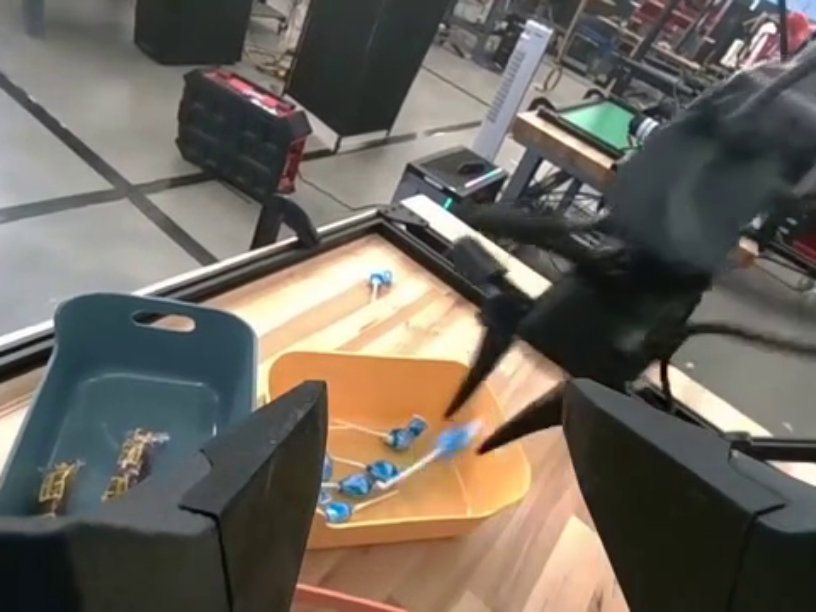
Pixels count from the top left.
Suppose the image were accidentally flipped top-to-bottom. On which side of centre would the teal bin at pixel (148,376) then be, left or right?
left
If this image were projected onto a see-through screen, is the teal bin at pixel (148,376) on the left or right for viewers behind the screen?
right
